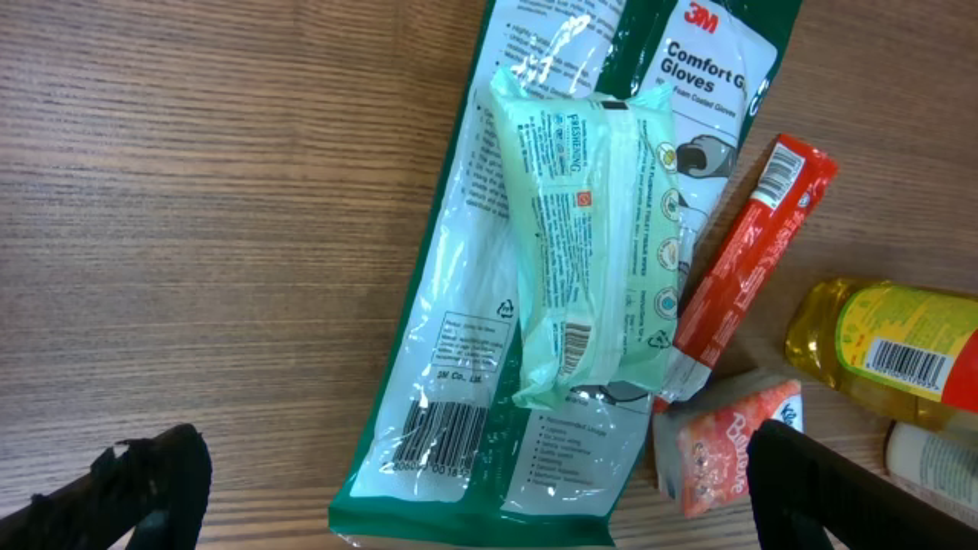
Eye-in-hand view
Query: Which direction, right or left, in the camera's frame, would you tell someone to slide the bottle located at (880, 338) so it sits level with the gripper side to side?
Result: Left
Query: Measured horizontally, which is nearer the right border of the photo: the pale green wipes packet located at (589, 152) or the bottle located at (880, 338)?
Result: The bottle
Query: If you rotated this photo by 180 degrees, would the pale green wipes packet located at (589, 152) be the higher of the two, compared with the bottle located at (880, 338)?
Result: No
